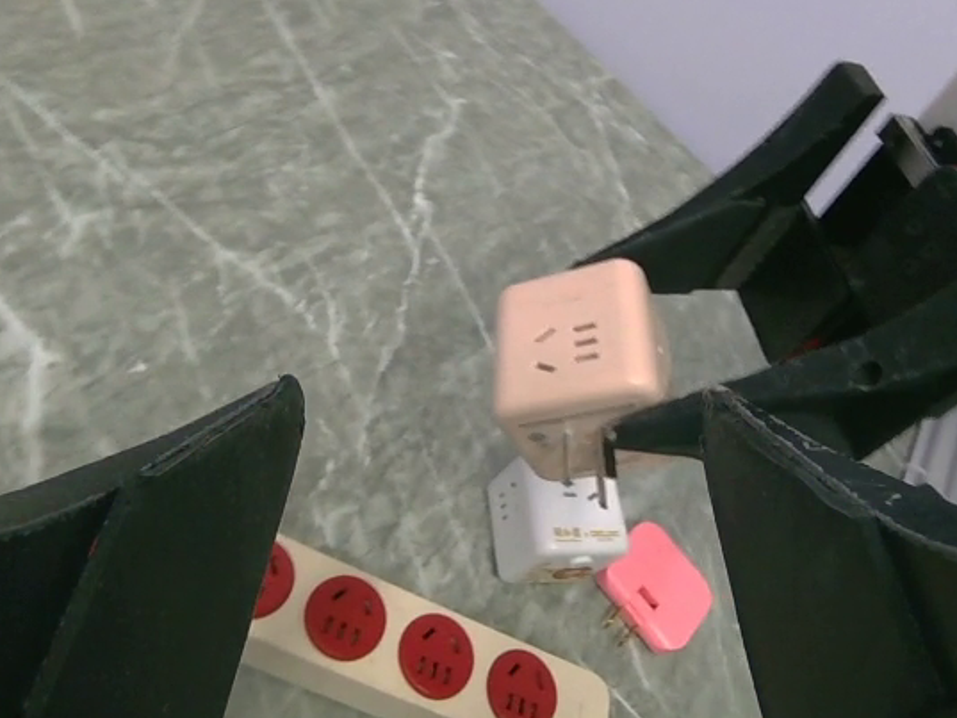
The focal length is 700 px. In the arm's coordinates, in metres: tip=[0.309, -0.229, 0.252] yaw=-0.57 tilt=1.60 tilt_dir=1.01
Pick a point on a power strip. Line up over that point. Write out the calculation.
Power strip: at (337, 633)
Spot straight below the gripper: (295, 651)
Gap right in the picture ≈ 0.015 m
Gap up in the picture ≈ 0.010 m
Picture right, in the arm's axes = (cos(yaw), sin(yaw)) = (cos(-0.57), sin(-0.57)) = (0.842, -0.540)
Picture up, in the arm's axes = (-sin(yaw), cos(yaw)) = (0.540, 0.842)
Move = gap right × picture right + gap up × picture up = 0.015 × (0.842, -0.540) + 0.010 × (0.540, 0.842) = (0.018, 0.000) m
Goal = tip + move = (0.309, -0.229) + (0.018, 0.000) = (0.327, -0.229) m
Length of the move = √(0.018² + 0.000²) = 0.018 m
Lined up already (within 0.02 m)? 0.018 < 0.02, so yes
